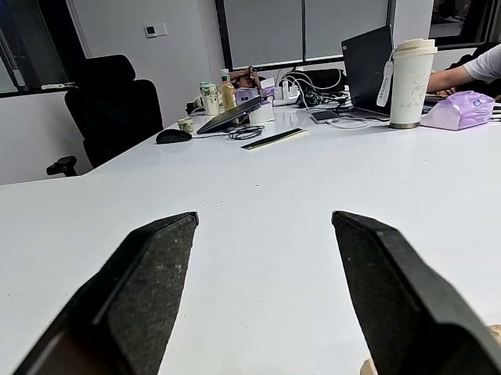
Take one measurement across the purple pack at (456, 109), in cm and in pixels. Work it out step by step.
Actual span ≈ 8.0 cm
Endpoints: (453, 95), (461, 129)
Span in the image = √((461 − 453)² + (129 − 95)²) = 35 px
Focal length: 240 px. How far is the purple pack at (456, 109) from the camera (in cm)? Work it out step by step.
Depth = focal length × actual span / span in the image = 240 × 8.0 / 35 = 54.9 cm
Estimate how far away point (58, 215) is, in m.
0.375
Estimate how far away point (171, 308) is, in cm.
7.6
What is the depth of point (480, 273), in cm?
20.4
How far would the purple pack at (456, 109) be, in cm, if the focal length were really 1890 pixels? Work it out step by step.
Depth = focal length × actual span / span in the image = 1890 × 8.0 / 35 = 432.0 cm
